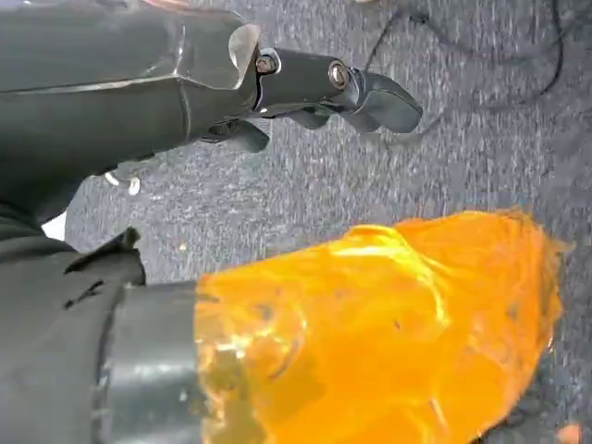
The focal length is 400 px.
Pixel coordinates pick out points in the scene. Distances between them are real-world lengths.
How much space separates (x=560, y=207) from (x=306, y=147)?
413 mm

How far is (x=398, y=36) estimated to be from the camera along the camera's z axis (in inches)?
25.57

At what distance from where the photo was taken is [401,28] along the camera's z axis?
647 millimetres

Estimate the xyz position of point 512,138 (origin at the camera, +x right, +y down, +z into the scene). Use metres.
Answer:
(0.296, -0.114, 0.535)

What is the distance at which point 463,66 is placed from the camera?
0.585m

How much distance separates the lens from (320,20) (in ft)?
2.426

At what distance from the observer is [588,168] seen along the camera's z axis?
0.482 m

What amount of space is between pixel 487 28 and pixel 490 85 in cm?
8.6

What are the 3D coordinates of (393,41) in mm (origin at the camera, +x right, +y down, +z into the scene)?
(161, -297, 654)

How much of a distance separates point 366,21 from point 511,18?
0.234 m

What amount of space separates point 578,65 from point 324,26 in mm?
420

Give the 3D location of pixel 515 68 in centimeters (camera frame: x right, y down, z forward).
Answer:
(30.4, -21.2, 54.3)

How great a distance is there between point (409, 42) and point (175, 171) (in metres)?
0.561

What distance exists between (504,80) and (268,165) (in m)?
0.423

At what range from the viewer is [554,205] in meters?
0.499

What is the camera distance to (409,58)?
0.636 m

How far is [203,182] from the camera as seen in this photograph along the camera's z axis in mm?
869

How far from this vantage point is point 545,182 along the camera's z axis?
0.508 meters
